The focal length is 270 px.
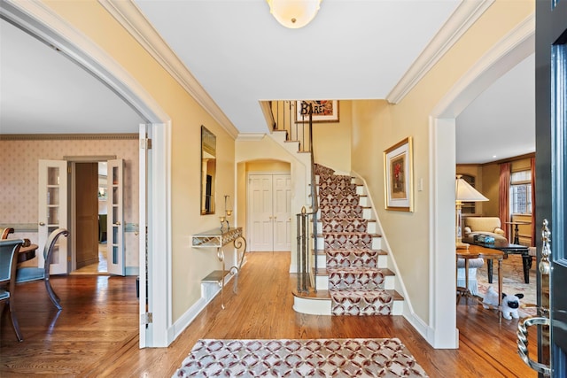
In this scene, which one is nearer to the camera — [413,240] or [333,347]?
[333,347]

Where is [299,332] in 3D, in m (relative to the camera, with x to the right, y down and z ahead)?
(0.15, 1.40, 2.67)

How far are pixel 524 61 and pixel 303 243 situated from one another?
2.92 meters

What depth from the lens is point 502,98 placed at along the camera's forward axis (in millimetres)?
3518

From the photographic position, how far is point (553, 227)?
0.69 metres

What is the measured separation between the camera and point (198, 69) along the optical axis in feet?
8.50

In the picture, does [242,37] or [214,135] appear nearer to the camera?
[242,37]

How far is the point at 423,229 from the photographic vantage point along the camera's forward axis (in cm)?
260

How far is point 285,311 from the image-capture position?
3189 millimetres

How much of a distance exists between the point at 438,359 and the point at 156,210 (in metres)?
2.66

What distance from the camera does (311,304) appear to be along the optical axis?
312 centimetres

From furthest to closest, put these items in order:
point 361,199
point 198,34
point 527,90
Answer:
point 361,199, point 527,90, point 198,34

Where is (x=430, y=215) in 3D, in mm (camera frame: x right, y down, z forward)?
(1298, 235, 2428)

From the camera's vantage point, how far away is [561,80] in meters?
0.68

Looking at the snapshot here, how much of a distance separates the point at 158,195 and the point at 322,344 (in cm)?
197

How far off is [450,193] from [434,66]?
3.61 ft

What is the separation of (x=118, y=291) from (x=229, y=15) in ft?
13.2

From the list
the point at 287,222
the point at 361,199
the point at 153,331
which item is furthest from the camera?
the point at 287,222

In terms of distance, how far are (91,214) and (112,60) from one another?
5.48 meters

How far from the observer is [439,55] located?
2.24m

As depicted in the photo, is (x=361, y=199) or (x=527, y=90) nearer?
(x=527, y=90)

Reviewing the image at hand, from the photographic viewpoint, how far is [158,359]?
2.22m

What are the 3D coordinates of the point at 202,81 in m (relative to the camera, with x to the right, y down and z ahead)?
(-0.84, -1.12, 2.84)
